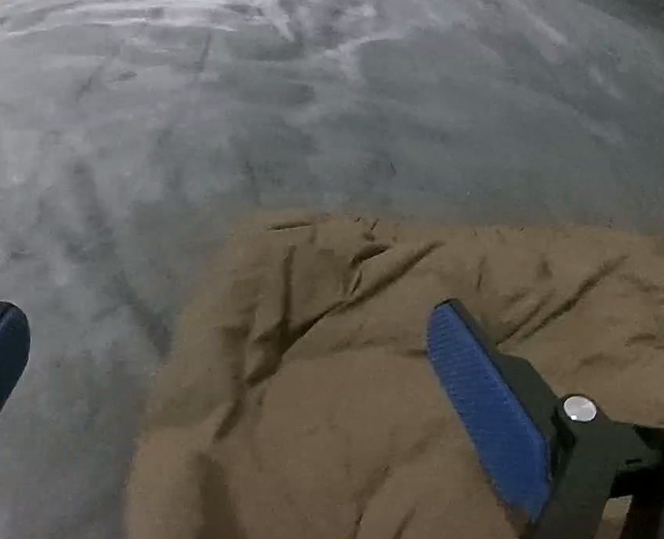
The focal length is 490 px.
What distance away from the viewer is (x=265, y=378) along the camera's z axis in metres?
0.201

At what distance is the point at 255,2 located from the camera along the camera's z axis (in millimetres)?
612

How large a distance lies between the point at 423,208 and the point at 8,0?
646mm

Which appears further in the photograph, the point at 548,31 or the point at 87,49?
the point at 548,31

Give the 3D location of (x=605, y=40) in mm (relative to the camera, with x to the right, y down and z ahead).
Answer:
(585, -416, 803)

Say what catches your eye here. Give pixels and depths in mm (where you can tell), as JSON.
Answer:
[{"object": "brown quilted jacket", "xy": [383, 416]}, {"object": "grey blanket", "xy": [225, 79], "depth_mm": 445}]

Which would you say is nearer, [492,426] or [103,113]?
[492,426]

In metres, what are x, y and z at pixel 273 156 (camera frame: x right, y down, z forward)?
(-0.046, -0.091, 0.386)

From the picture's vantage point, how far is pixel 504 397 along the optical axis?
0.088 m

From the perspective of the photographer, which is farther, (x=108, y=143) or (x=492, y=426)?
(x=108, y=143)

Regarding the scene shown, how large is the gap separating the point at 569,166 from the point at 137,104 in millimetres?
442

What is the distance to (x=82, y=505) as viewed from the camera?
0.633ft

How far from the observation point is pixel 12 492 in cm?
18.4

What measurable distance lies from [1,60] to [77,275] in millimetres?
334

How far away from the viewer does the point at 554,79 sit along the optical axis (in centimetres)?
62.1

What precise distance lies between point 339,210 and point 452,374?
0.844ft

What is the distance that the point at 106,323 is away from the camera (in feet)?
0.855

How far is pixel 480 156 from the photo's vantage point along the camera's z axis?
45.2 centimetres
